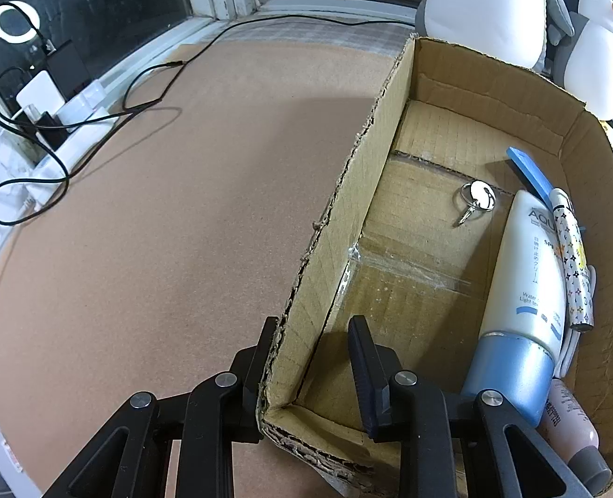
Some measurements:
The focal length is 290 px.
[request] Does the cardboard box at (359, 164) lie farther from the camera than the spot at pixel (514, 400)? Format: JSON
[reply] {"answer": true}
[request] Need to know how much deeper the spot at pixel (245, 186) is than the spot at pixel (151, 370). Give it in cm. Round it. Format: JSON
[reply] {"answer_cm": 5}
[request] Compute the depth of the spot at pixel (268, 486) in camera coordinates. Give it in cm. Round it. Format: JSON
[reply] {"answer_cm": 10}
